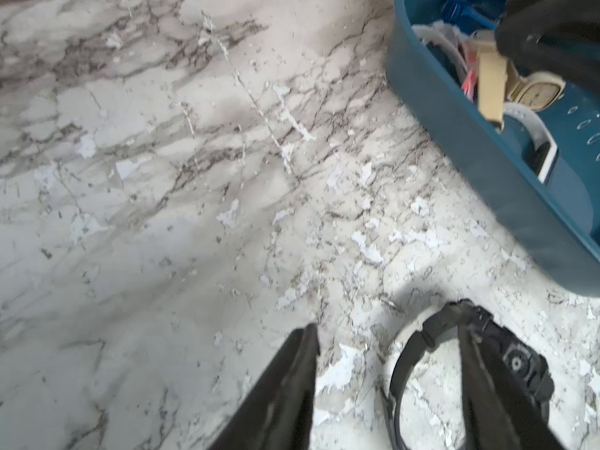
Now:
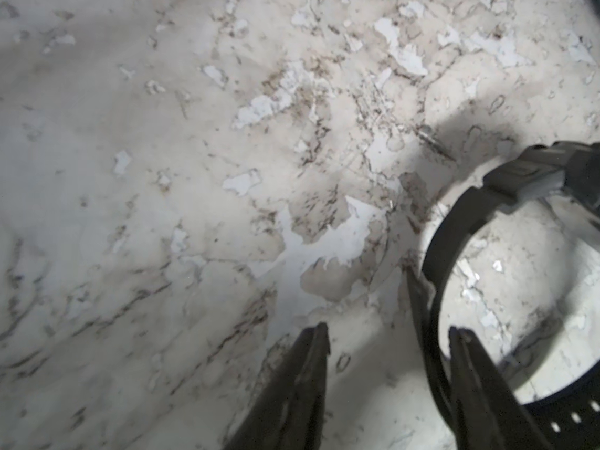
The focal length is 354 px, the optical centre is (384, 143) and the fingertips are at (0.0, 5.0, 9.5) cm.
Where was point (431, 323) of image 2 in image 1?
[395, 424]
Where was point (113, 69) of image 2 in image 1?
[214, 285]
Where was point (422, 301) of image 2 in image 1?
[389, 410]
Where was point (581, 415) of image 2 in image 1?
out of view
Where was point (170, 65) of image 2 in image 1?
[243, 278]
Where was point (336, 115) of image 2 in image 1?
[332, 294]
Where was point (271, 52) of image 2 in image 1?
[295, 262]
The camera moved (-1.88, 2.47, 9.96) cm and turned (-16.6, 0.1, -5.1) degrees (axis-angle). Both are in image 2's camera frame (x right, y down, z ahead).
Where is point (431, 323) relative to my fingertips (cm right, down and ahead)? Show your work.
Match in image 1: (395, 424)
Lens distortion: small
With the camera's turn undone = (395, 424) rotated by (16.6, -0.1, 5.1) degrees = (376, 285)
Parallax in x = 376 - 431 = -55 px
Pixels from centre = 376 - 384 = -8 px
Depth = (focal length × move right - pixels from centre × move ahead) / parallax = (354 × (-1.88) - (-8) × 9.96) / (-55) = (-665.52 - (-79.68)) / (-55) = -585.84 / (-55) = 10.7 cm
Right of the camera ≈ 1.4 cm
Down from the camera ≈ 5.1 cm
Offset = (right, down, depth) - fingertips = (1.4, 5.1, 10.7) - (0.0, 5.0, 9.5) = (1.4, 0.1, 1.2) cm
If I closed now, would that point be between the fingertips? maybe
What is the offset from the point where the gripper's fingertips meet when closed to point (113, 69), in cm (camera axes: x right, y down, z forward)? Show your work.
Match in image 1: (214, 285)
Lens distortion: small
With the camera's turn undone = (214, 285) rotated by (16.6, -0.1, 5.1) degrees = (217, 161)
Parallax in x = 217 - 113 = 104 px
Pixels from centre = 217 - 384 = -167 px
Depth = (focal length × move right - pixels from centre × move ahead) / parallax = (354 × (-1.88) - (-167) × 9.96) / 104 = (-665.52 - (-1663.32)) / 104 = 997.8 / 104 = 9.6 cm
Right of the camera = (x - centre x) × depth / focal length = (113 - 384) × 9.6 / 354 = -7.3 cm
Down from the camera = (y - centre y) × depth / focal length = (69 - 143) × 9.6 / 354 = -2.0 cm
Offset = (right, down, depth) - fingertips = (-7.3, -2.0, 9.6) - (0.0, 5.0, 9.5) = (-7.3, -7.0, 0.1) cm
If I closed now, would that point be between the fingertips? no
